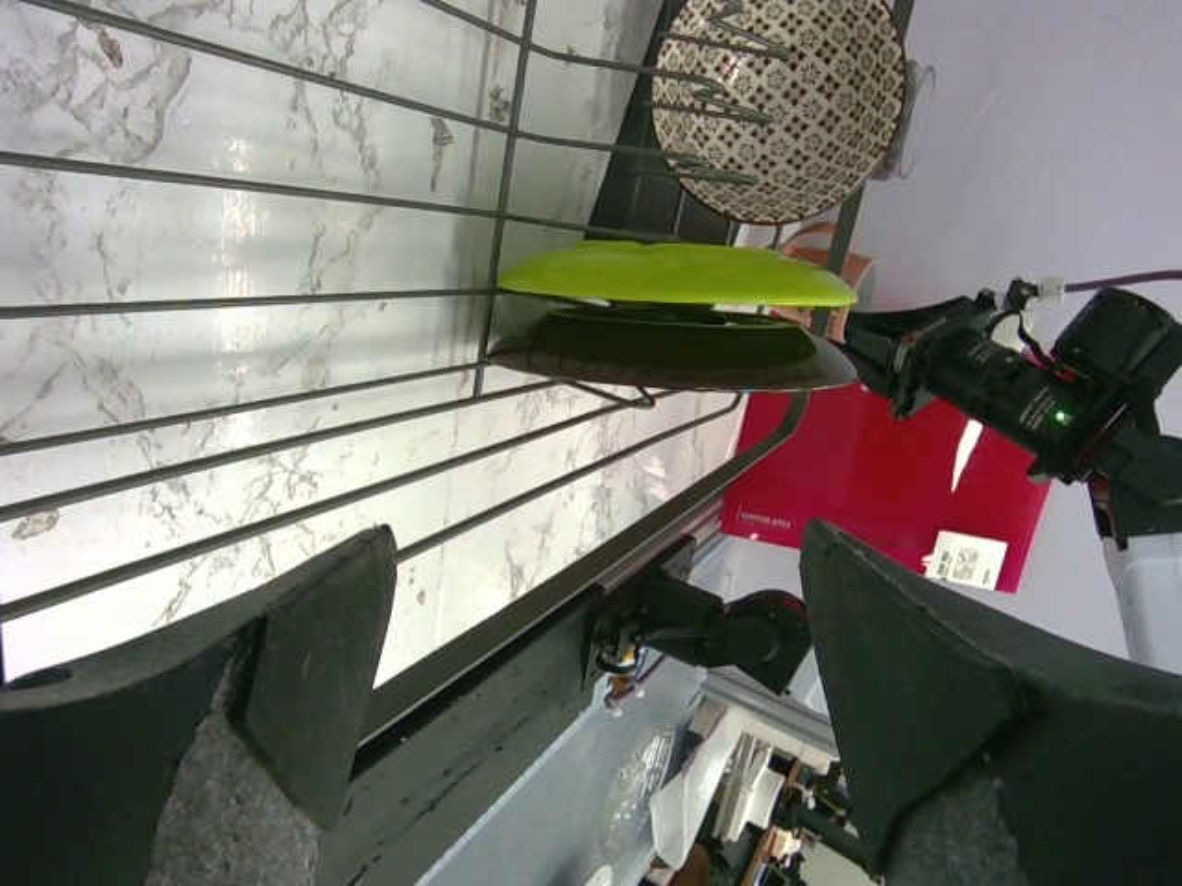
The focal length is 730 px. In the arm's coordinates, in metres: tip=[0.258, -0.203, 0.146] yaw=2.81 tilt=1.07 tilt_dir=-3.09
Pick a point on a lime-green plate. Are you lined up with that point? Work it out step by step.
Lime-green plate: pixel (597, 268)
Going straight down, the gripper lands at: (183, 385)
Offset right in the image ≈ 0.119 m
Offset up in the image ≈ 0.014 m
Image right, in the arm's axes = (cos(yaw), sin(yaw)) = (cos(2.81), sin(2.81)) = (-0.946, 0.326)
Image up, in the arm's axes = (-sin(yaw), cos(yaw)) = (-0.326, -0.946)
Move = offset right × image right + offset up × image up = 0.119 × (-0.946, 0.326) + 0.014 × (-0.326, -0.946) = (-0.117, 0.026) m
Goal = tip + move = (0.258, -0.203) + (-0.117, 0.026) = (0.141, -0.177) m
Length of the move = √((-0.117)² + 0.026²) = 0.120 m
Lined up (within 0.02 m)? 0.120 ≥ 0.02, so no
